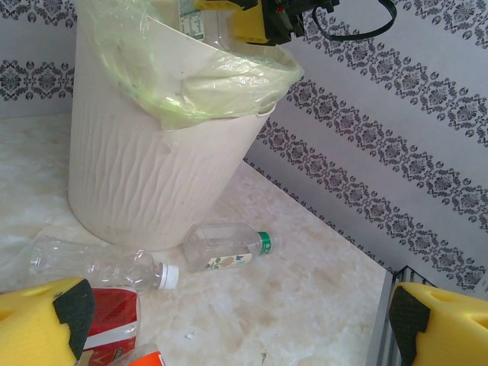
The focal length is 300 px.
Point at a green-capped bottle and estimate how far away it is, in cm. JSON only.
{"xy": [229, 247], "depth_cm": 43.8}
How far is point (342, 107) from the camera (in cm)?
68.5
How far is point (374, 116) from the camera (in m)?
0.655
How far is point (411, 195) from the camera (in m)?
0.659
